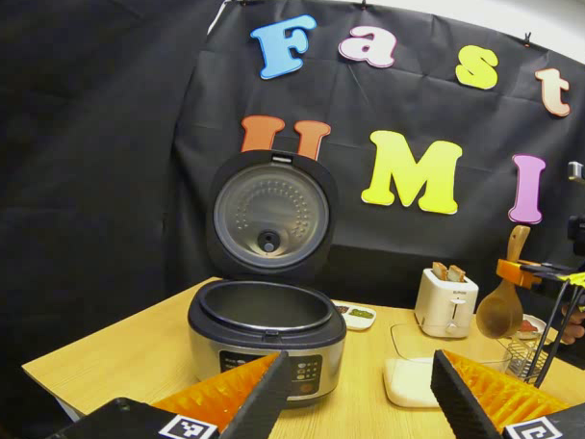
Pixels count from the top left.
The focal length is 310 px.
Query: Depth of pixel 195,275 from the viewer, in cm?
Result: 110.0
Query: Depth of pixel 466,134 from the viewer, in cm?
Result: 94.1
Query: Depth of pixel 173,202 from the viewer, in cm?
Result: 109.4
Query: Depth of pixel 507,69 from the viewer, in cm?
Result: 87.9
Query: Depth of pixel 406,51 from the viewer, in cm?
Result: 96.2
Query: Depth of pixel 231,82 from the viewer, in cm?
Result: 104.5
